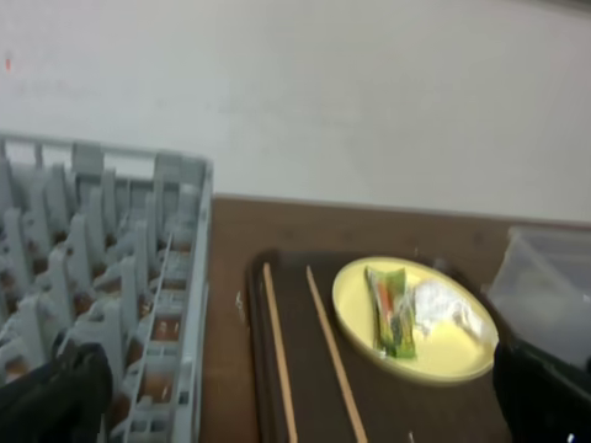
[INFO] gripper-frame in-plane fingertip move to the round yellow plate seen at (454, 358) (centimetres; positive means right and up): (+16.2, -23.4)
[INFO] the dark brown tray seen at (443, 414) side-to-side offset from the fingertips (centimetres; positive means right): +13.0
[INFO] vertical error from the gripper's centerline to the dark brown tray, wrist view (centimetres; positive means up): -23.6
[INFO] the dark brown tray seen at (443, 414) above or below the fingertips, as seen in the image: below
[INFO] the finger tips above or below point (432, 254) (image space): below
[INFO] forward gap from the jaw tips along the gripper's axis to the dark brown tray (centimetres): 17.1
